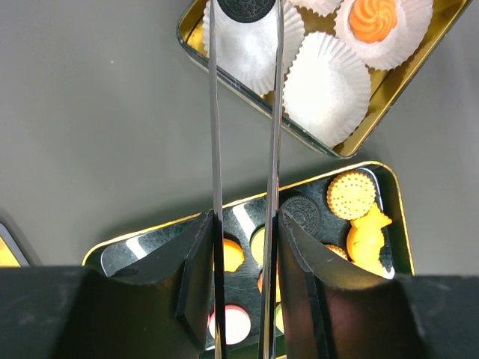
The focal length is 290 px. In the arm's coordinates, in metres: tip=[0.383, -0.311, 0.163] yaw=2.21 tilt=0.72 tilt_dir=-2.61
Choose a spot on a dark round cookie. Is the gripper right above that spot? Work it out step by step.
Dark round cookie: pixel (300, 207)
Spot straight below the gripper: (233, 177)
Offset right in the picture: about 0.064 m
Offset up in the picture: about -0.029 m
Picture right, in the arm's axes = (cos(yaw), sin(yaw)) = (cos(2.21), sin(2.21)) = (-0.597, 0.803)
Picture up, in the arm's axes = (-sin(yaw), cos(yaw)) = (-0.803, -0.597)
Move = offset right * picture right + offset up * picture up = 0.064 * (-0.597, 0.803) + (-0.029) * (-0.803, -0.597) = (-0.015, 0.069) m
New position = tip + move = (0.383, -0.311) + (-0.015, 0.069) = (0.368, -0.242) m
Length of the move = sqrt((-0.015)^2 + 0.069^2) = 0.071 m
Lined up (within 0.02 m)? 0.071 >= 0.02, so no
